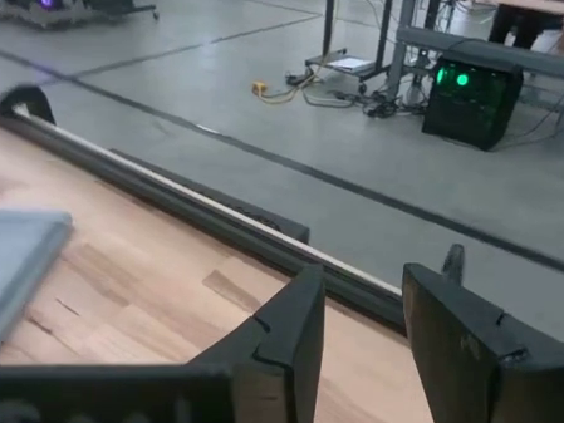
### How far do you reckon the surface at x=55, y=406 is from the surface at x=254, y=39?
Roughly 4.45 metres.

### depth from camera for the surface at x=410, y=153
Close to 2.32 metres.

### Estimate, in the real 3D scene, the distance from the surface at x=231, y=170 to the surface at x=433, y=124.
Around 1.32 metres, point to point.

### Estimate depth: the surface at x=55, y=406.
I'd say 0.04 metres.

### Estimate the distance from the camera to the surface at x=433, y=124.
Depth: 2.50 metres.

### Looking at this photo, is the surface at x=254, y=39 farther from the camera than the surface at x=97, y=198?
yes

